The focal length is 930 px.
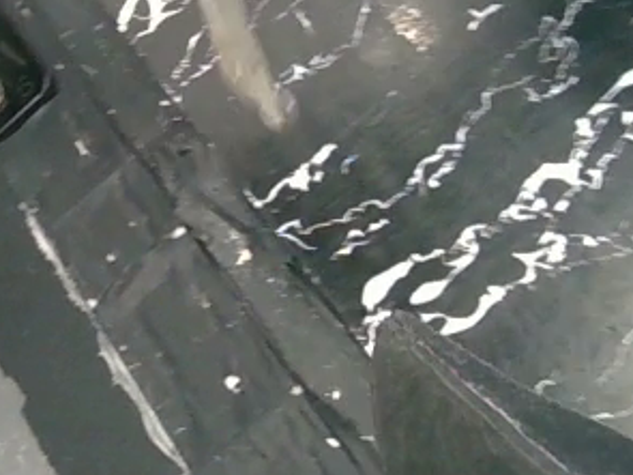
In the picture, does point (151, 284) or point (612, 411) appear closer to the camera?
point (612, 411)

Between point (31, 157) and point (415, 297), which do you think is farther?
point (31, 157)

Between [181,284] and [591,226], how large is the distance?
0.589 ft

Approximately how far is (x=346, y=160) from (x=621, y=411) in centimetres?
15.2

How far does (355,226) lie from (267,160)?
0.179ft

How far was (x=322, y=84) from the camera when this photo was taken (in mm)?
442

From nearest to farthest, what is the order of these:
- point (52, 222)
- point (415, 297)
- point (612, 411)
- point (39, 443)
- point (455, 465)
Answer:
point (455, 465)
point (612, 411)
point (415, 297)
point (39, 443)
point (52, 222)

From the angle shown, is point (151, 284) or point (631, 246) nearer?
point (631, 246)

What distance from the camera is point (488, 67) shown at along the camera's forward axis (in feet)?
1.38

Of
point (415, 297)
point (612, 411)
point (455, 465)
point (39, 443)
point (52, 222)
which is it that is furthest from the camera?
point (52, 222)

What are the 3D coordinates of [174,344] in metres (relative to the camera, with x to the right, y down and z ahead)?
(-0.067, 0.050, 0.430)

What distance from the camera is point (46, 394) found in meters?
0.44

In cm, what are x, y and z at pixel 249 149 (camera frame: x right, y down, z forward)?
(-3.3, -4.2, 44.3)

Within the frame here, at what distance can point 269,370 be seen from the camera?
0.41 m

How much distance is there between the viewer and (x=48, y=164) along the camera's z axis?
1.568ft

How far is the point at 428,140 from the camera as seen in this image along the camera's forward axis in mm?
420

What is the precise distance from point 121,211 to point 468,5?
19.0 centimetres

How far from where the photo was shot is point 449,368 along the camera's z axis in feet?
0.39

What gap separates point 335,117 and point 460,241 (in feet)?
0.27

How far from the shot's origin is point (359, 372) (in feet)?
1.33

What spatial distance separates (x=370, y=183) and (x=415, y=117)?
0.117 ft

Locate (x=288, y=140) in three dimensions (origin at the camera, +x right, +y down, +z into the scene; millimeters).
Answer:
(-14, -45, 439)

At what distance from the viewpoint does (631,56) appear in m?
0.41
